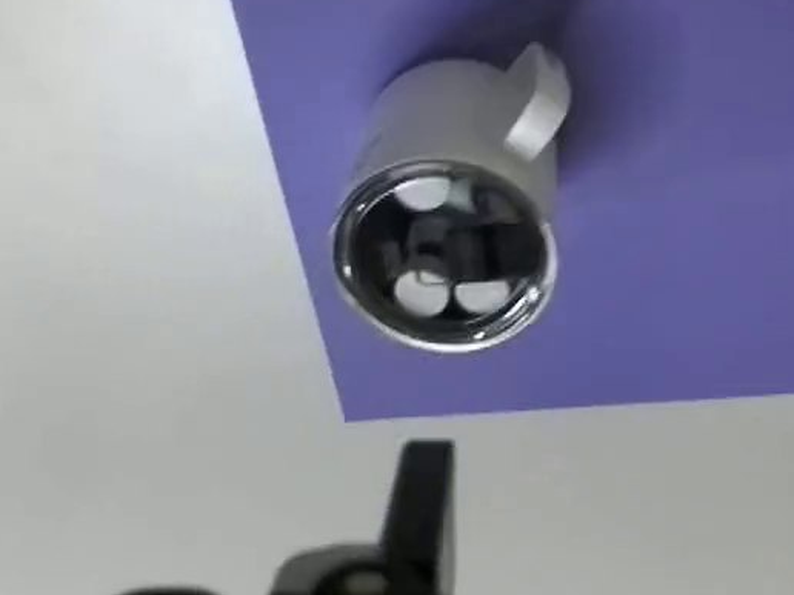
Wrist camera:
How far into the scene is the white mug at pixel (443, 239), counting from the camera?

42.9 centimeters

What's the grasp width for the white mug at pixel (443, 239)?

7.4 centimeters

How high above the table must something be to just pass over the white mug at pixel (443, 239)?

10.3 centimeters

